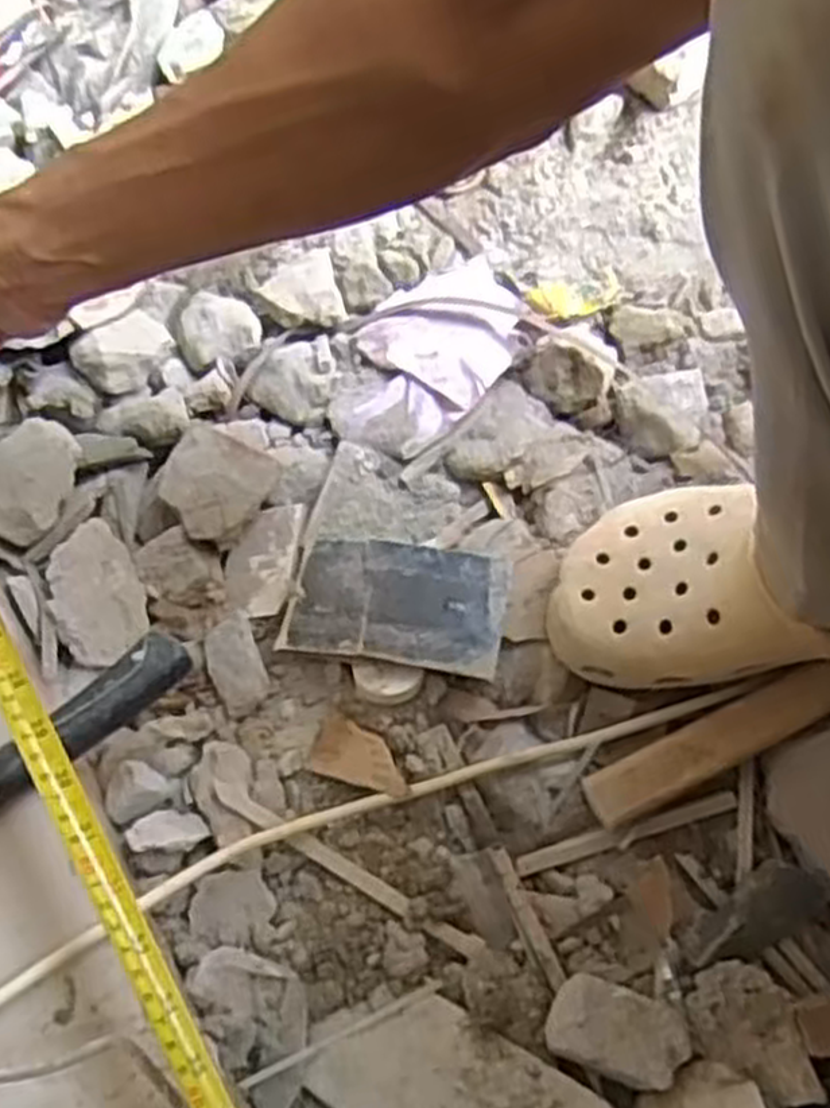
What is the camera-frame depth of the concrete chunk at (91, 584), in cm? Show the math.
Opposite edges: (72, 530), (122, 655)
Real span across the line of sight ≈ 7.8 cm
Span in the image = √((122 - 72)² + (655 - 530)²) = 135 px
Focal length ≈ 1060 px
Depth = focal length · real span / span in the image = 1060 · 7.8 / 135 = 61.2 cm
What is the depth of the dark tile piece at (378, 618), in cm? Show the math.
Opposite edges: (297, 589), (505, 618)
Real span across the line of sight ≈ 11.8 cm
Span in the image = √((505 - 297)² + (618 - 589)²) = 210 px
Depth = focal length · real span / span in the image = 1060 · 11.8 / 210 = 59.6 cm
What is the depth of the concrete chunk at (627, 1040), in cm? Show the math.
Opposite edges: (551, 1002), (689, 1061)
Real span across the line of sight ≈ 7.3 cm
Span in the image = √((689 - 551)² + (1061 - 1002)²) = 150 px
Depth = focal length · real span / span in the image = 1060 · 7.3 / 150 = 51.6 cm
